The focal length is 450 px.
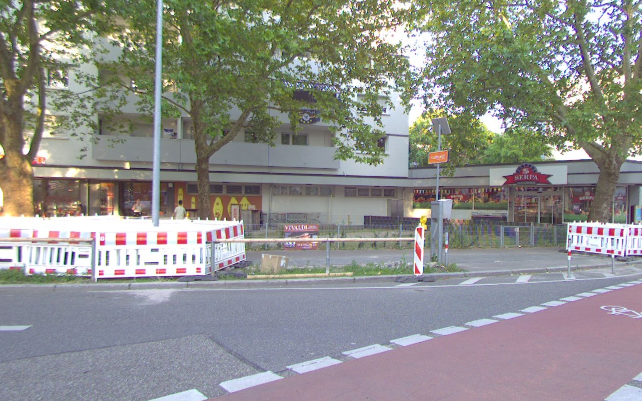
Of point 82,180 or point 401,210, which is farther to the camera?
point 401,210

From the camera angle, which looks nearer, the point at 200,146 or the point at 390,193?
the point at 200,146

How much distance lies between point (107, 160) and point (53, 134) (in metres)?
3.27

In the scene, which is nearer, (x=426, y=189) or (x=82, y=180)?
(x=82, y=180)

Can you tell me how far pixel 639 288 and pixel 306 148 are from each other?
2293 cm

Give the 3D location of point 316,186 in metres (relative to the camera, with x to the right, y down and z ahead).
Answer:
(-0.26, -0.89, 30.98)

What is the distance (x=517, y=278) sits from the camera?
10177mm

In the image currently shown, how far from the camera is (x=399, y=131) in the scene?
1267 inches

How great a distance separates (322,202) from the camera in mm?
30598

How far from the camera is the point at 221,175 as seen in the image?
26943 mm

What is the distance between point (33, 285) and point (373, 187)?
25.7 m

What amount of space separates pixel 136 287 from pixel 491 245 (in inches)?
530

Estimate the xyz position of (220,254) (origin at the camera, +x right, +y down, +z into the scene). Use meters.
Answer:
(-2.27, 1.18, 10.21)

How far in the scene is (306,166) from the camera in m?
30.3

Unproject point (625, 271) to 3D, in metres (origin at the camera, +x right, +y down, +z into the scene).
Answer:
(8.10, 1.80, 11.75)

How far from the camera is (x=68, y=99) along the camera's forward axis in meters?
26.4

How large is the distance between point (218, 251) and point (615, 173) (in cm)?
1964

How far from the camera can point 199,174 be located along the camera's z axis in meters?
23.0

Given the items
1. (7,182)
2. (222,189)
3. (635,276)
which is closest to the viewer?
(635,276)

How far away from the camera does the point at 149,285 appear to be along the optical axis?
8711mm

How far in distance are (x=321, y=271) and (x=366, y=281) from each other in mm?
1029

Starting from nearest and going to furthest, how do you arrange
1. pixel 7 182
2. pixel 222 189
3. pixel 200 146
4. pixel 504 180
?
1. pixel 7 182
2. pixel 200 146
3. pixel 504 180
4. pixel 222 189

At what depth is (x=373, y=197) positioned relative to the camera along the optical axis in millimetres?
31634
